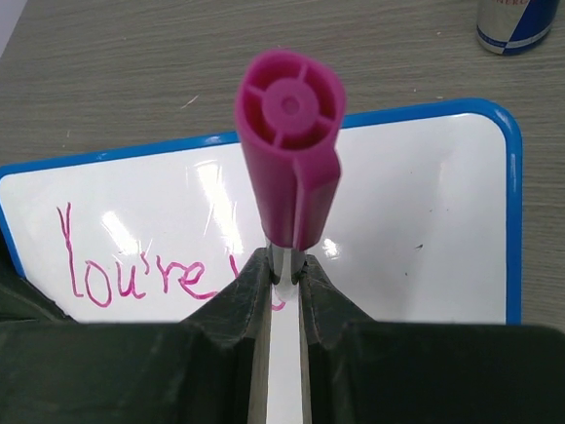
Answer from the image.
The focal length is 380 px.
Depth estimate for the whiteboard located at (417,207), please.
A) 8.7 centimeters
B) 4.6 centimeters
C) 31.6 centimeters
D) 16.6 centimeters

D

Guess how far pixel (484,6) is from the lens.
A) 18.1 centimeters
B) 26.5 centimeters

B

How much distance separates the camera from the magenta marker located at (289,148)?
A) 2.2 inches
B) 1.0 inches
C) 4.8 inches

A

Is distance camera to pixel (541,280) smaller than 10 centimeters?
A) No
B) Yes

A

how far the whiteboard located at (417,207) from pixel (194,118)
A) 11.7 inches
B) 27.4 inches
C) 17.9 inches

A

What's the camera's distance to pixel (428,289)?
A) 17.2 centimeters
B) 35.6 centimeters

A

